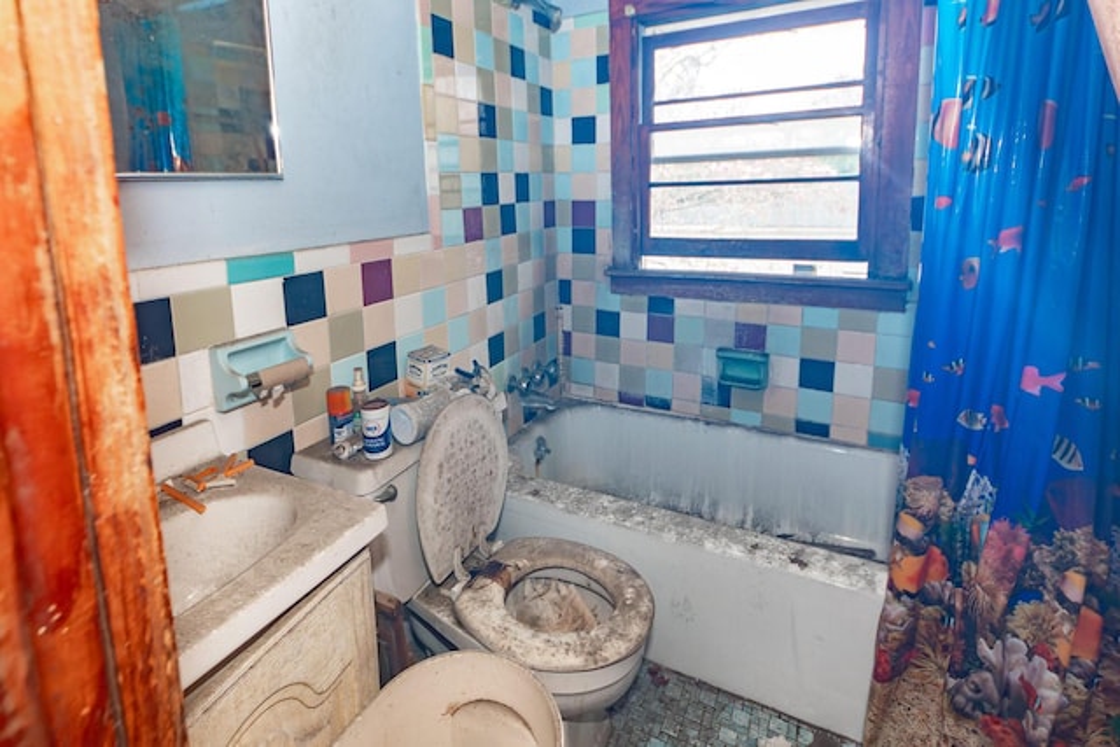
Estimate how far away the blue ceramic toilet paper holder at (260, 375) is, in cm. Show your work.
Edge pixels: (211, 388), (310, 357)
True size ≈ 20.0 cm
Size in the image = √((310 − 211)² + (388 − 357)²) = 104 px
Focal length ≈ 680 px
Distance = focal length × true size ÷ size in the image = 680 × 20.0 ÷ 104 = 130.8 cm
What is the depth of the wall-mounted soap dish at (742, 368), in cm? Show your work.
Edge pixels: (717, 368), (768, 368)
True size ≈ 17.0 cm
Size in the image = 768 − 717 = 51 px
Distance = focal length × true size ÷ size in the image = 680 × 17.0 ÷ 51 = 226.7 cm
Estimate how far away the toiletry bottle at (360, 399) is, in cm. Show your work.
Edge pixels: (355, 366), (360, 432)
True size ≈ 15.1 cm
Size in the image = √((360 − 355)² + (432 − 366)²) = 66 px
Distance = focal length × true size ÷ size in the image = 680 × 15.1 ÷ 66 = 155.6 cm
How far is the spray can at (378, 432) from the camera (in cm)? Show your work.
Edge pixels: (375, 398), (378, 460)
True size ≈ 12.9 cm
Size in the image = √((378 − 375)² + (460 − 398)²) = 62 px
Distance = focal length × true size ÷ size in the image = 680 × 12.9 ÷ 62 = 141.5 cm
